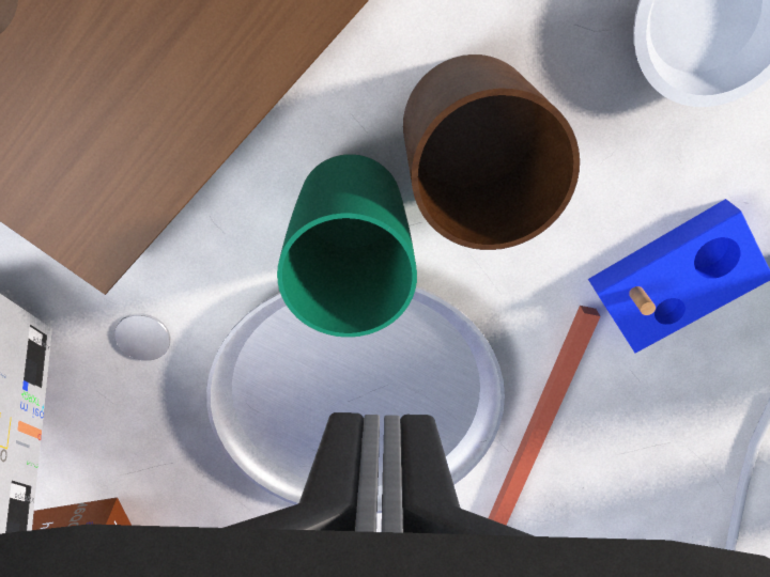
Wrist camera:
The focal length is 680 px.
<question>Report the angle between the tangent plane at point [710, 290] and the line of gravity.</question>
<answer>90 deg</answer>
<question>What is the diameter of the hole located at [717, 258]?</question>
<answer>2.0 cm</answer>
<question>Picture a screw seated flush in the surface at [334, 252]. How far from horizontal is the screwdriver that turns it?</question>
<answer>3 deg</answer>
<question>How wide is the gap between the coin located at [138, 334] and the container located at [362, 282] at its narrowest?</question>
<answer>8.5 cm</answer>
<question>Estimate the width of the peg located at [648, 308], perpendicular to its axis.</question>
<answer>0.6 cm</answer>
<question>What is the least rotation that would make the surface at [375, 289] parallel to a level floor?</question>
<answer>89 deg</answer>
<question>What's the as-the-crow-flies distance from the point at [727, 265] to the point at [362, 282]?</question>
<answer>16.4 cm</answer>
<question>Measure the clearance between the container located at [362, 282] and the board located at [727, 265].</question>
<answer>9.3 cm</answer>
